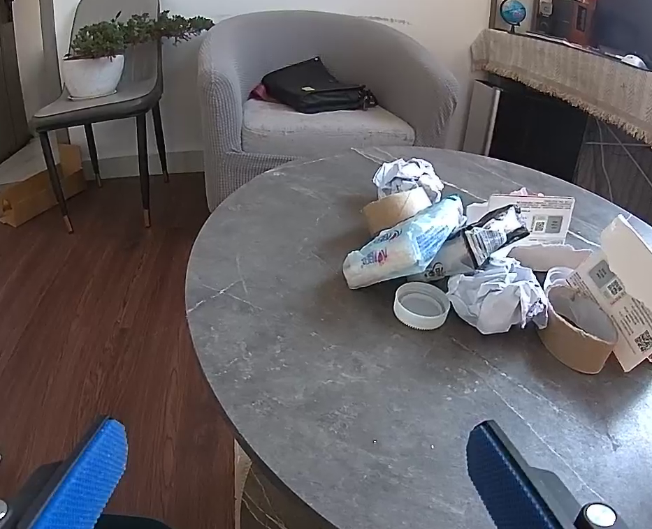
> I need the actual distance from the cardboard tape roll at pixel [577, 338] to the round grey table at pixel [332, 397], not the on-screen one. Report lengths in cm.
13.3
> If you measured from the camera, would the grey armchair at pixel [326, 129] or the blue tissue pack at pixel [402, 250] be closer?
blue tissue pack
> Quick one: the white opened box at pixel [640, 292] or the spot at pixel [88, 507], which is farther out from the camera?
white opened box at pixel [640, 292]
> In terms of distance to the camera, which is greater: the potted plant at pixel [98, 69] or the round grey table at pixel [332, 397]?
potted plant
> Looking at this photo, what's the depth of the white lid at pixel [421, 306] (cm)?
23.8
